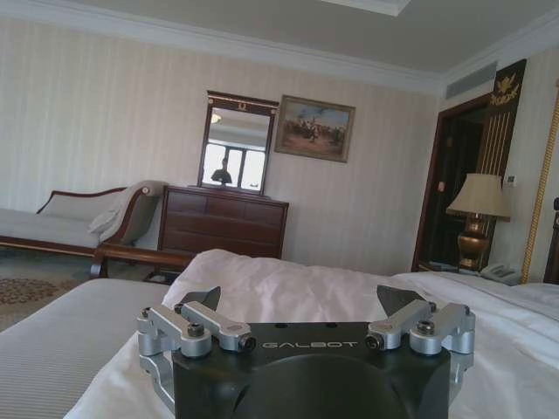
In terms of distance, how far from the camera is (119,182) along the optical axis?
140.52 inches

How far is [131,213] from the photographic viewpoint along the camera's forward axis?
2.890 m

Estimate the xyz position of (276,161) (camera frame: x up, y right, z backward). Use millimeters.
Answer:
(574, -50, -3723)

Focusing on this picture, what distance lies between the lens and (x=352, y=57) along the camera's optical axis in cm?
365.1

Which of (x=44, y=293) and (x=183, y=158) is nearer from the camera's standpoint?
(x=44, y=293)

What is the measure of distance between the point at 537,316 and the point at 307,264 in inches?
109.60

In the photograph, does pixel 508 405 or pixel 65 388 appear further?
pixel 65 388

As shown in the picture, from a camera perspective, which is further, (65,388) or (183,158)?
(183,158)

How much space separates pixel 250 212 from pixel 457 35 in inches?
93.40

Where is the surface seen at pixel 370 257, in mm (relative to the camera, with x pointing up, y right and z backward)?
(-495, 1016, -3907)

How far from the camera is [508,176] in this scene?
266.0cm

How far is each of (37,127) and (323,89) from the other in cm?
296.7

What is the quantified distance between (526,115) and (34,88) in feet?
14.495

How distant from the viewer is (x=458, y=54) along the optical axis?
3.264m

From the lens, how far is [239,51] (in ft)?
11.768

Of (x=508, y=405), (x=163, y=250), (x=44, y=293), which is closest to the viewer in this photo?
(x=508, y=405)

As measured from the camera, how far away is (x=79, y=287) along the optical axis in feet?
4.764

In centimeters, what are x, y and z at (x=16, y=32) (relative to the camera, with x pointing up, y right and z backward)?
(177.9, -259.2, -335.5)

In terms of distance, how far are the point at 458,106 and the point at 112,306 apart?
355.9cm

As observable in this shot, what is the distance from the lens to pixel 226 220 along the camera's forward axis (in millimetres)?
3220

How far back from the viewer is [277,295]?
1.149 meters

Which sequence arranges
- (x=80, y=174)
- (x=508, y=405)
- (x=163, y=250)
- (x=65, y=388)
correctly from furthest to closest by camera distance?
(x=80, y=174), (x=163, y=250), (x=65, y=388), (x=508, y=405)

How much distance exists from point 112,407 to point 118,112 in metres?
3.621
